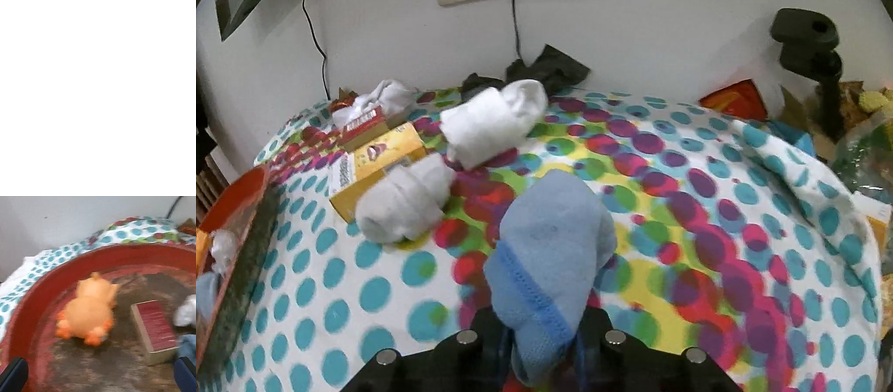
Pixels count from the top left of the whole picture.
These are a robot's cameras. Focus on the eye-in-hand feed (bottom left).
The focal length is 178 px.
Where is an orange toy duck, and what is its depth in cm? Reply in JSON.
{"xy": [89, 313], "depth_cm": 17.2}
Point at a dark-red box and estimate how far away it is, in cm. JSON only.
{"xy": [156, 326], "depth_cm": 16.6}
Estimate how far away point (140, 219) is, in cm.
38.5
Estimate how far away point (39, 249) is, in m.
0.755
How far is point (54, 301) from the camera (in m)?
0.246
